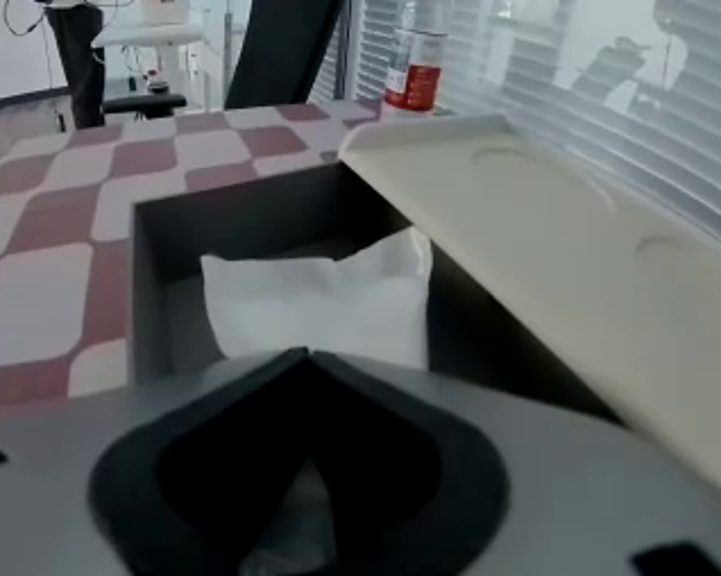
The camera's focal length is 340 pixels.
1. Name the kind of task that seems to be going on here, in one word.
Grasping
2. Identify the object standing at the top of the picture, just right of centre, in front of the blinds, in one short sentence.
It is a clear container with a red and white lower part.
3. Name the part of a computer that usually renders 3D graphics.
The graphics card (GPU)
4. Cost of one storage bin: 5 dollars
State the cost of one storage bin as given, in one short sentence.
One storage bin costs 5 dollars.
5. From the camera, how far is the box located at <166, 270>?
roughly 0.178 metres
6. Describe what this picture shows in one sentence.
A gripper is close to an open dark box holding a crumpled white sheet, on a table with a red and white checkered surface near window blinds.
